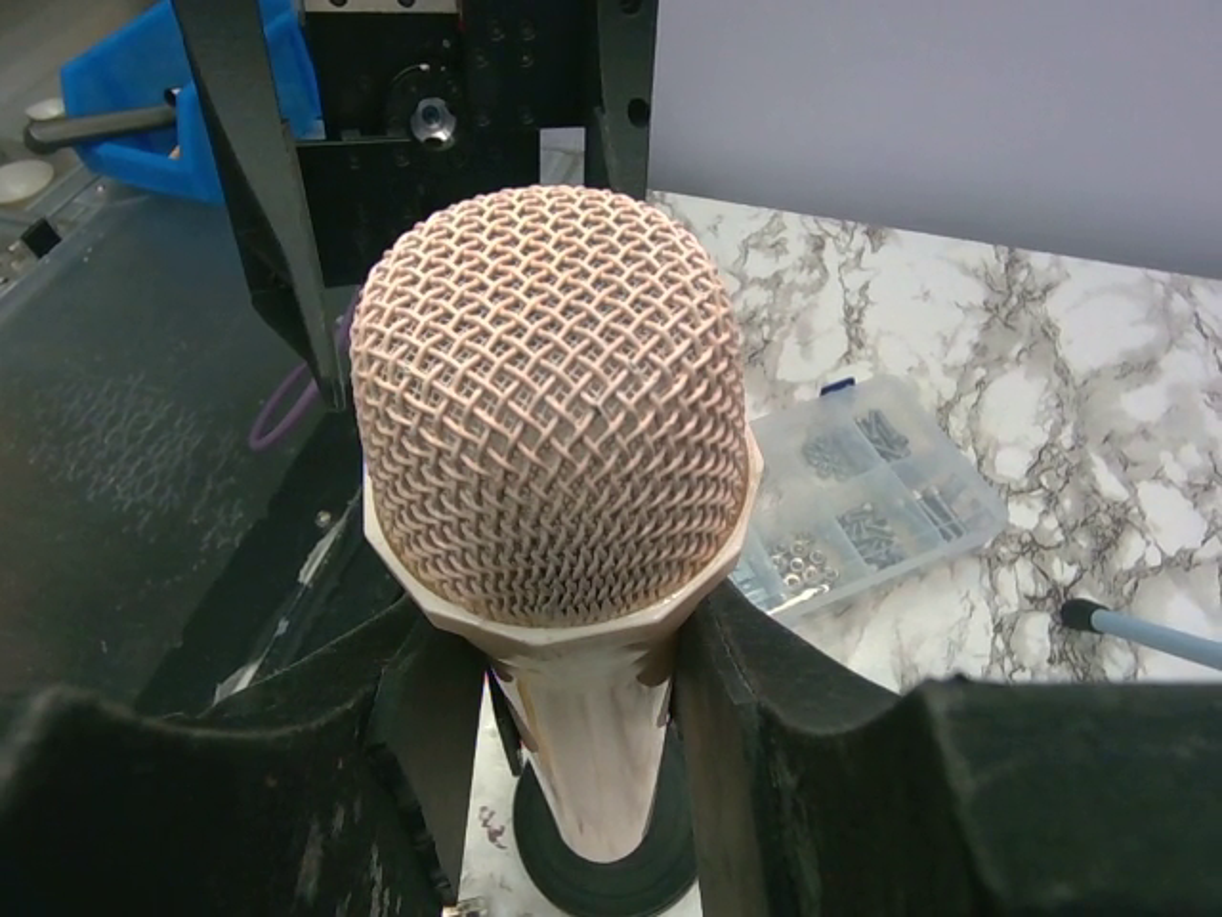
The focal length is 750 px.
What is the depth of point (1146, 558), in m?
0.485
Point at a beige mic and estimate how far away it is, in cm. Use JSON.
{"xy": [562, 457], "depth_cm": 8.4}
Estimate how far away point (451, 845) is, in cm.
9.7
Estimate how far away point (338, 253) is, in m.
0.259
